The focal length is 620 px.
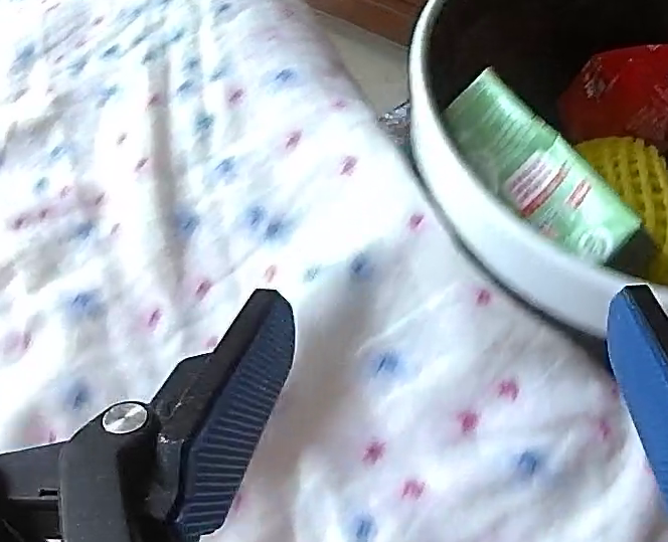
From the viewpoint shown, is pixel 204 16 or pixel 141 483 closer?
pixel 141 483

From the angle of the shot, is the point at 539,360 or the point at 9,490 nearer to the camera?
the point at 9,490

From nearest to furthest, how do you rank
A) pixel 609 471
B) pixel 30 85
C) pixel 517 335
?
pixel 609 471 < pixel 517 335 < pixel 30 85

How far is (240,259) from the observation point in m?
0.213

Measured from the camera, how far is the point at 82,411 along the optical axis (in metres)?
0.194

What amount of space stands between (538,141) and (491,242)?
0.131 feet

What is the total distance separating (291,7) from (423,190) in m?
0.138

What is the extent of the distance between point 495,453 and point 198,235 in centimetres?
12.3

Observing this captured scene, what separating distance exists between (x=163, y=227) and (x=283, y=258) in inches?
1.94

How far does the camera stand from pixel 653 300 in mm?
99

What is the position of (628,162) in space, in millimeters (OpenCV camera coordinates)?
(119, -42, 230)

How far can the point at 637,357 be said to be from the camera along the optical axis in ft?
0.311

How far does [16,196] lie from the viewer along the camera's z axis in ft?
0.779

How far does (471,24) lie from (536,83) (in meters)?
0.066

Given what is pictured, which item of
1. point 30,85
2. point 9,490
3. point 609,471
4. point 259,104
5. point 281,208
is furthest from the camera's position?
point 30,85

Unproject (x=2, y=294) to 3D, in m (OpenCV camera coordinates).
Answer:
(-0.129, 0.015, 0.218)

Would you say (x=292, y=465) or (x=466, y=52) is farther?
(x=466, y=52)

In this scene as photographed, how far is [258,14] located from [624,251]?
7.60 inches

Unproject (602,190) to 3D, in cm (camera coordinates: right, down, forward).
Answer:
(8.1, -2.3, 17.5)

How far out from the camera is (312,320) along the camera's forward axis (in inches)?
7.54

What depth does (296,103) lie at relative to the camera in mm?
236

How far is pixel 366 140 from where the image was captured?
22.0cm

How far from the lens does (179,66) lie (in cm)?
25.8
